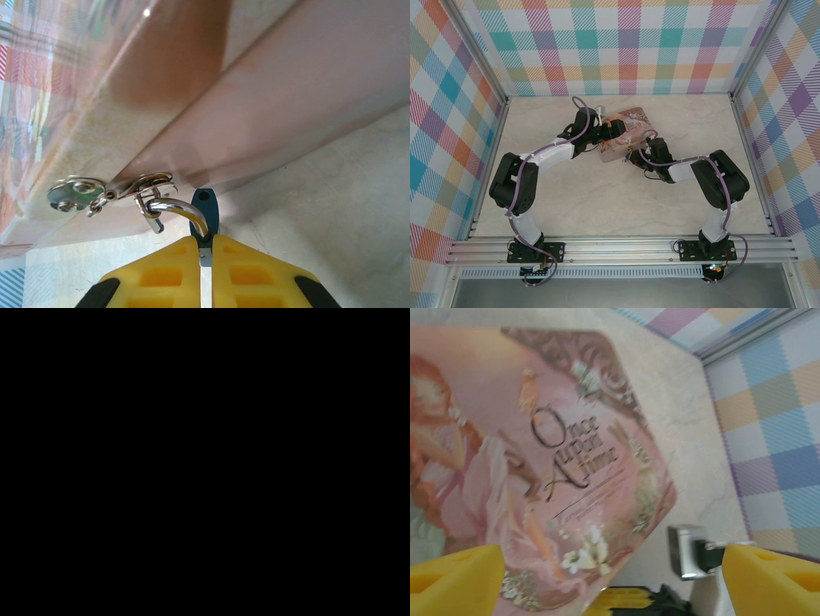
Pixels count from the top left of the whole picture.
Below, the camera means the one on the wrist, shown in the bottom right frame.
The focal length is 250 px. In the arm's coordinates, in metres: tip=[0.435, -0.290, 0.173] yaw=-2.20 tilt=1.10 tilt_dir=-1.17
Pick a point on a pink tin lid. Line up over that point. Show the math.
Pink tin lid: at (486, 424)
Spot straight below the gripper: (530, 563)
Gap right in the picture ~ -0.036 m
Gap up in the picture ~ 0.069 m
Picture right, in the arm's axes = (cos(yaw), sin(yaw)) = (cos(-2.20), sin(-2.20)) = (-0.589, -0.808)
Picture up, in the arm's axes = (-sin(yaw), cos(yaw)) = (0.808, -0.589)
Move = gap right * picture right + gap up * picture up = -0.036 * (-0.589, -0.808) + 0.069 * (0.808, -0.589) = (0.077, -0.012) m
Target = tip + move = (0.435, -0.290) + (0.077, -0.012) = (0.512, -0.302) m
Distance to move = sqrt(0.077**2 + (-0.012)**2) = 0.078 m
Already lined up (within 0.02 m)? 0.078 >= 0.02, so no
